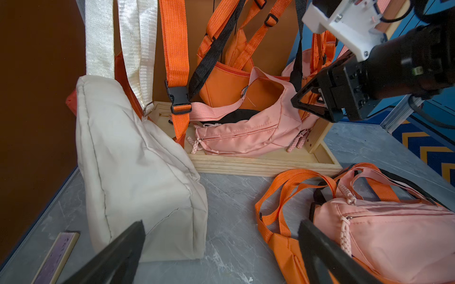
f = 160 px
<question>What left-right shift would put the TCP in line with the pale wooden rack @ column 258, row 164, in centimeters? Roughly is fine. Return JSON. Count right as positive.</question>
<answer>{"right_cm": 9}</answer>
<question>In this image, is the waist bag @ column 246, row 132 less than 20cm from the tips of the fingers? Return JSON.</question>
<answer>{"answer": false}</answer>
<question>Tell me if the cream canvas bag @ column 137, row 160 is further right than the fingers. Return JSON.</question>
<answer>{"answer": false}</answer>
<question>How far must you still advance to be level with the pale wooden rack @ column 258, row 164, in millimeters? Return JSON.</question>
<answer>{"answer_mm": 279}</answer>
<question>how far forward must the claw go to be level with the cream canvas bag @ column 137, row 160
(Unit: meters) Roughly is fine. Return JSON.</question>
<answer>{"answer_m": 0.09}</answer>
